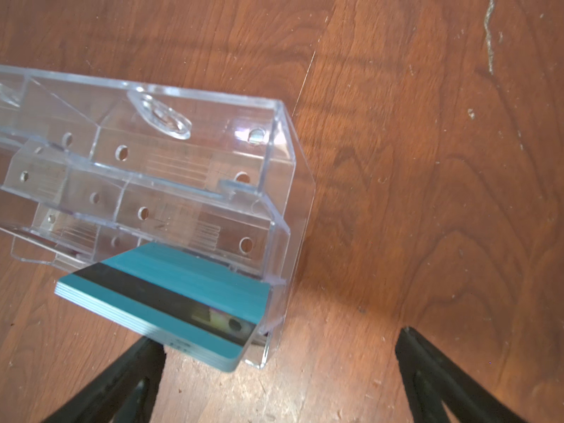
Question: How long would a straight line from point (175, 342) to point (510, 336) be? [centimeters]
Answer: 16.2 cm

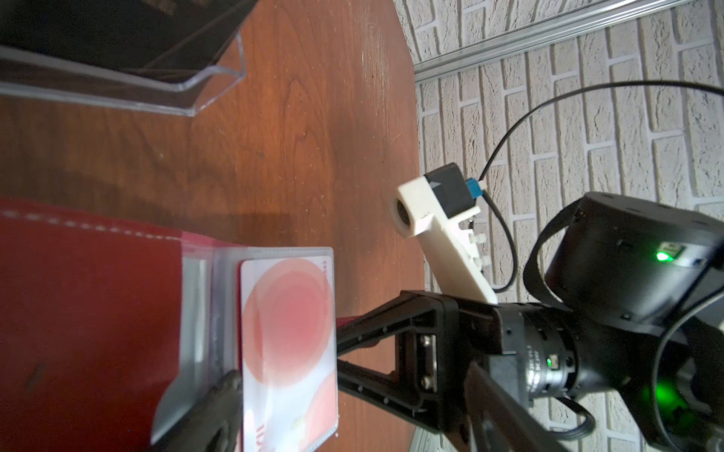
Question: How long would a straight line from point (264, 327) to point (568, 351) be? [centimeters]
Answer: 17.9 cm

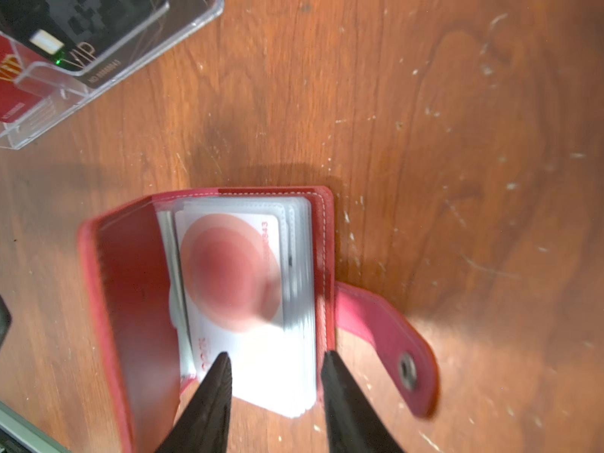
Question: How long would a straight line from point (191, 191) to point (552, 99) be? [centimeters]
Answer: 13.9 cm

